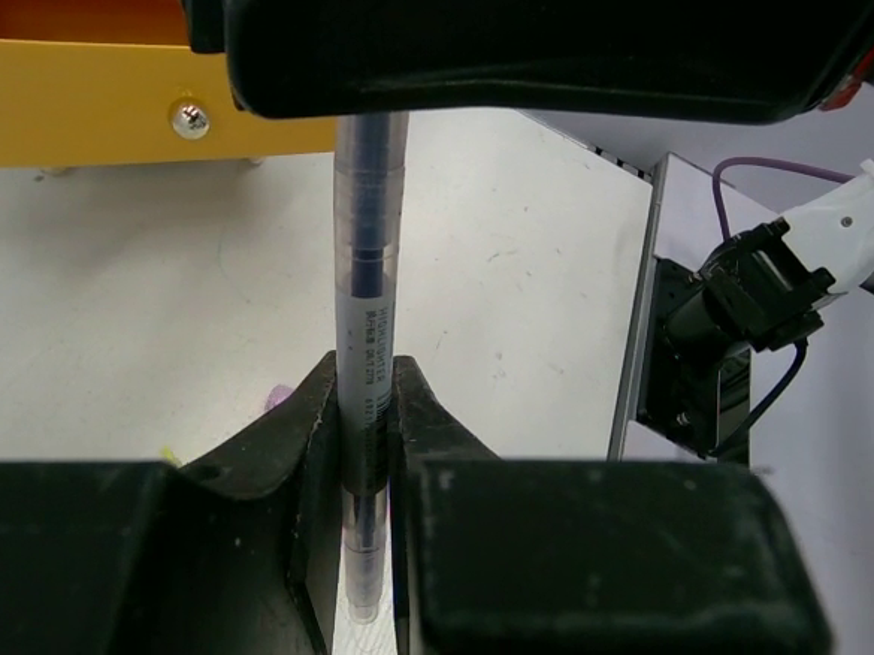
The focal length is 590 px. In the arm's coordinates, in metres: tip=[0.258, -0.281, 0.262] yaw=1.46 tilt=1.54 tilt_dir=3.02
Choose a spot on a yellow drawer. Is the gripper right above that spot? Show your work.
Yellow drawer: pixel (63, 65)
Going straight down, the gripper lands at: (257, 577)
Error right in the image ~ -0.141 m
Error up in the image ~ 0.184 m
Image right, in the arm's axes = (cos(yaw), sin(yaw)) = (cos(1.46), sin(1.46)) = (0.111, 0.994)
Image up, in the arm's axes = (-sin(yaw), cos(yaw)) = (-0.994, 0.111)
Move = error right * image right + error up * image up = -0.141 * (0.111, 0.994) + 0.184 * (-0.994, 0.111) = (-0.199, -0.120) m
Goal = tip + move = (0.258, -0.281) + (-0.199, -0.120) = (0.059, -0.401) m
Distance to move = sqrt((-0.199)**2 + (-0.120)**2) = 0.232 m
Lined up (within 0.02 m)? 0.232 >= 0.02, so no
